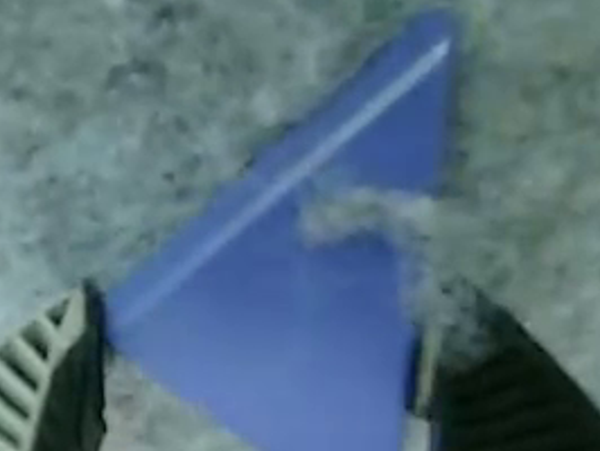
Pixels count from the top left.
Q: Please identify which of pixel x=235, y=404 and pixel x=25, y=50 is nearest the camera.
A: Pixel x=25, y=50.
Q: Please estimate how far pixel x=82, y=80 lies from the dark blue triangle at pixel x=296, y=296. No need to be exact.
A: 3 cm.
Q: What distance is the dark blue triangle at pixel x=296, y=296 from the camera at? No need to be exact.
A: 11 cm.
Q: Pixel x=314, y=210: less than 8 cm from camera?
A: No.
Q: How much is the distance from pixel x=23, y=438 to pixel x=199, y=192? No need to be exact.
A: 3 cm.
